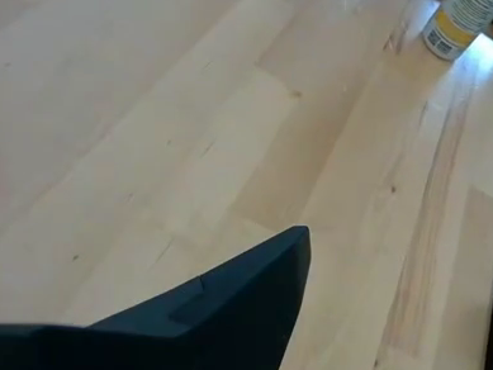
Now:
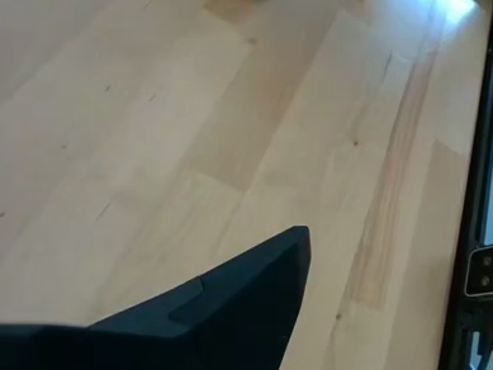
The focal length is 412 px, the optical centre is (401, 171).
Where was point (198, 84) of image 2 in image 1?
[248, 135]
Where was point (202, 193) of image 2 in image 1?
[249, 238]
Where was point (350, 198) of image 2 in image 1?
[388, 243]
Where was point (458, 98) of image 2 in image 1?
[492, 143]
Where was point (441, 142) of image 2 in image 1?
[477, 187]
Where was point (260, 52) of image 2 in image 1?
[304, 104]
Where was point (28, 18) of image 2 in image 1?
[107, 81]
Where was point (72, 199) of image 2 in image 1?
[134, 243]
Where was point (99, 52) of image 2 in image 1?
[163, 108]
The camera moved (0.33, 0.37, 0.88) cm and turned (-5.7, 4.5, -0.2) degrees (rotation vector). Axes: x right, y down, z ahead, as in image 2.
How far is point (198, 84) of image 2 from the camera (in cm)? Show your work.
In image 1: (248, 135)
Lens distortion: small
Corrected for the turn = (248, 135) rotated by (5.7, -4.5, 0.2) degrees = (208, 91)
Disparity in x = 208 - 198 = 10 px
Pixels from centre = 208 - 401 = -193 px
Depth = (focal length * move right - pixels from centre * move ahead) / disparity = (412 * 0.33 - (-193) * 0.88) / 10 = (135.96 - (-169.84)) / 10 = 305.8 / 10 = 30.6 cm
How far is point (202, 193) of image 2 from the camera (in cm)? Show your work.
In image 1: (249, 238)
Lens distortion: small
Corrected for the turn = (249, 238) rotated by (5.7, -4.5, 0.2) degrees = (213, 197)
Disparity in x = 213 - 202 = 11 px
Pixels from centre = 213 - 401 = -188 px
Depth = (focal length * move right - pixels from centre * move ahead) / disparity = (412 * 0.33 - (-188) * 0.88) / 11 = (135.96 - (-165.44)) / 11 = 301.4 / 11 = 27.4 cm
